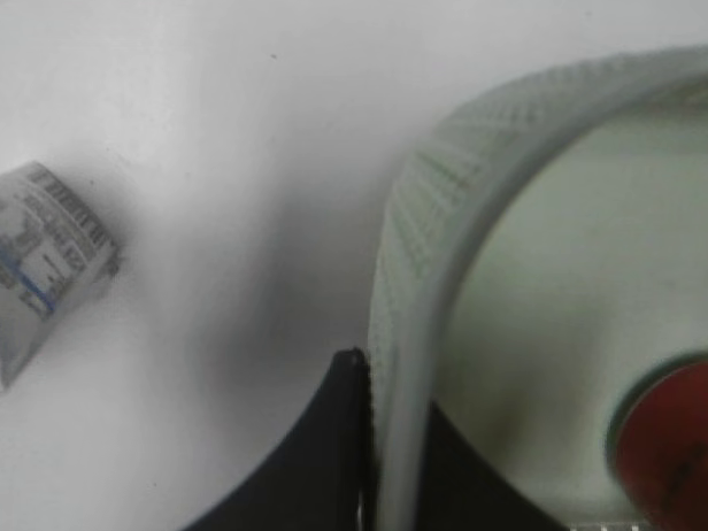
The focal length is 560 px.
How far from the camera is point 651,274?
0.582 feet

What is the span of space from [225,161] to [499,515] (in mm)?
170

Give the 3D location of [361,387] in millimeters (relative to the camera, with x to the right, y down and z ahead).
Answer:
(1, 22, 104)

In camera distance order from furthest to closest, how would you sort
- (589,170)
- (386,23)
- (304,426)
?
(386,23) > (589,170) > (304,426)

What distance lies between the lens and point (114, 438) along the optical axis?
230mm

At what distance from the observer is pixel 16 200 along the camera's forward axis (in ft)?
0.551

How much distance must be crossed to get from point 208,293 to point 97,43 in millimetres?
95

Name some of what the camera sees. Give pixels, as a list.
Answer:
- basket wall (422, 253)
- can (675, 443)

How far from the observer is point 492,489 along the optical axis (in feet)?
0.237

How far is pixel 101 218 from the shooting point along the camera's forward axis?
20.6 cm

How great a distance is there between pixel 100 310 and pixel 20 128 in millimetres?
69

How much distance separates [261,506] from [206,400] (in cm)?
17.5

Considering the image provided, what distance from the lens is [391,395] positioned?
9.8 cm

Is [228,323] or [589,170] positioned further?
[228,323]

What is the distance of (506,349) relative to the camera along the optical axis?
0.175 metres

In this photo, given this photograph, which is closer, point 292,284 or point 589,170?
point 589,170

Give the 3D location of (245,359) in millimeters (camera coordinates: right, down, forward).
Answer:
(-44, 38, 232)

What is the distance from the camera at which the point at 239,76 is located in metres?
0.199
